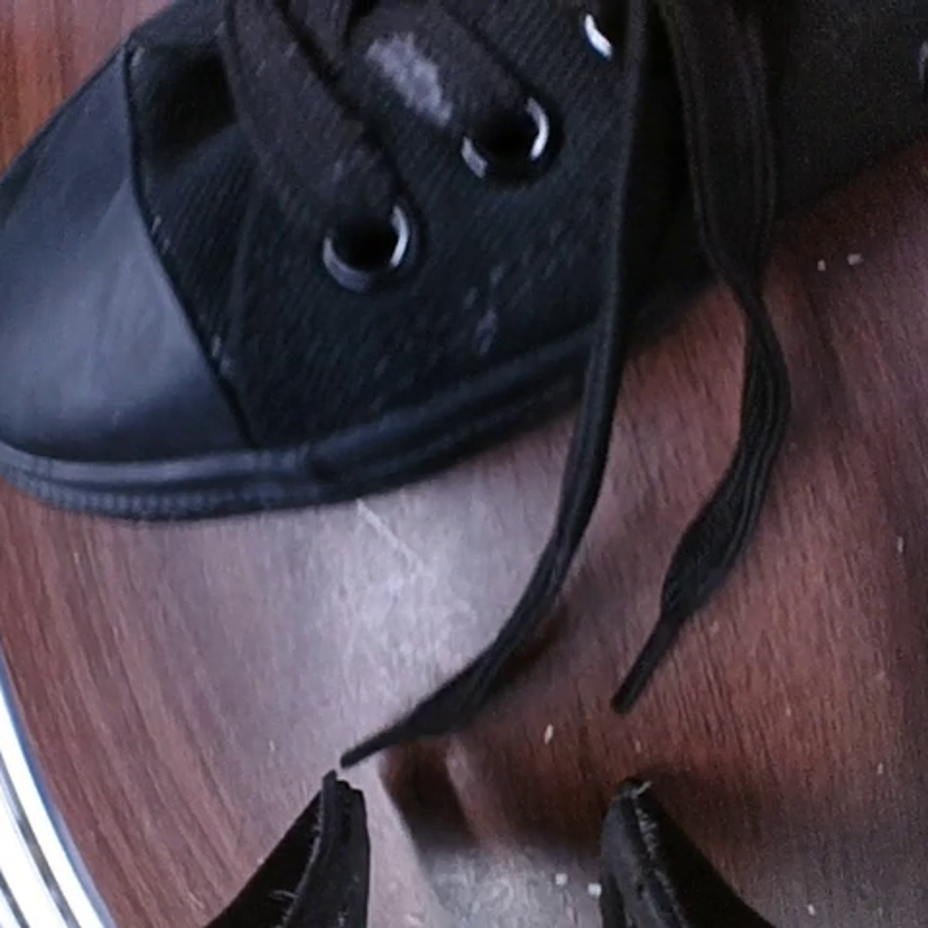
Identify whether the shoe at <321, 242> is left or right of the gripper in the image.
left
As seen by the hand camera, should the hand move up or down to line up on the shoe at <321, 242>?
up
